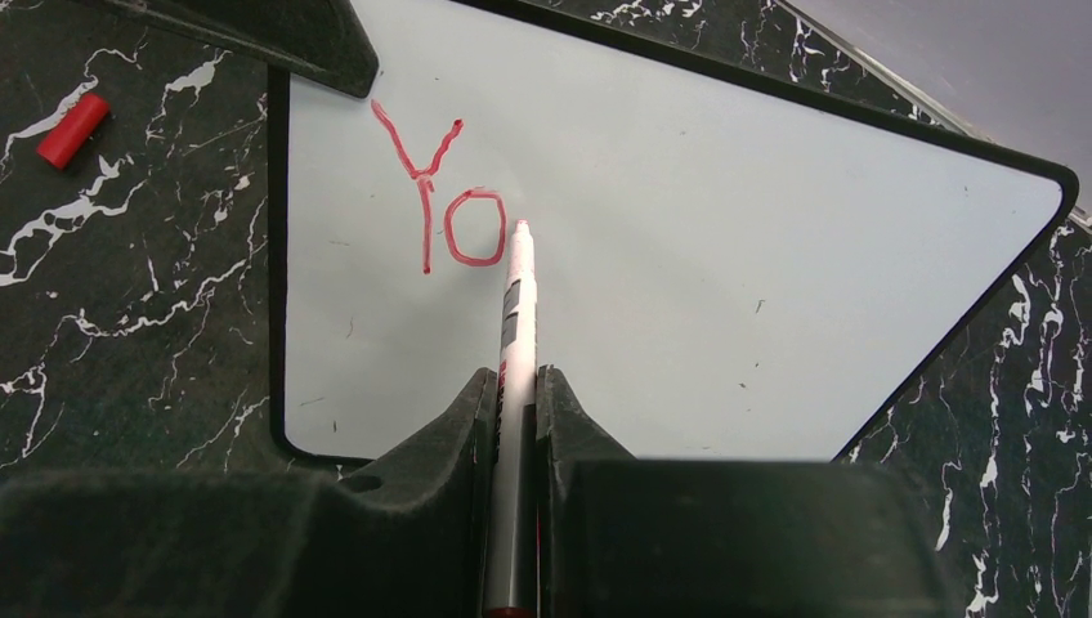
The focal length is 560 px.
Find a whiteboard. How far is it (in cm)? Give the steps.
Pixel: (775, 241)
Opposite edges: (287, 228), (1041, 231)
Apparent size = √((1041 - 287)² + (231 - 228)²) = 754 px
Real size ≈ 29.3 cm
Depth = focal length × real size / apparent size = 560 × 29.3 / 754 = 21.8 cm
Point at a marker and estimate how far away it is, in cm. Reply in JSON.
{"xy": [502, 556], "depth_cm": 10.1}
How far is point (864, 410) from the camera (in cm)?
28.3
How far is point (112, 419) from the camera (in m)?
0.257
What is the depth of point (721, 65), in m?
0.170
